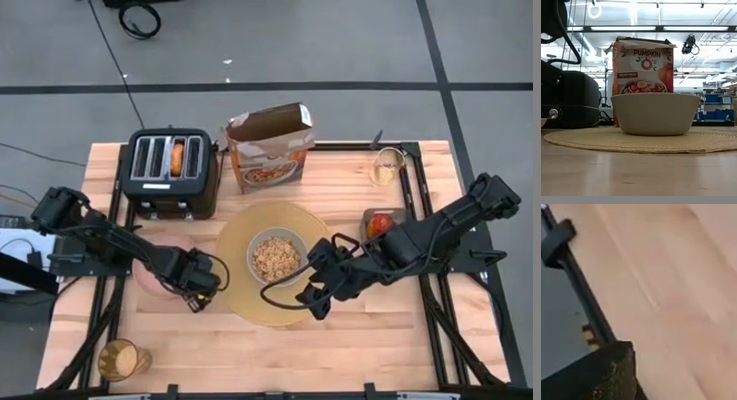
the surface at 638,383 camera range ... 0.443m
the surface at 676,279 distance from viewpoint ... 0.425m
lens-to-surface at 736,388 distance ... 0.371m
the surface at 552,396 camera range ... 0.076m
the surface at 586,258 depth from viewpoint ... 0.513m
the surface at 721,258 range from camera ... 0.392m
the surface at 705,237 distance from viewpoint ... 0.407m
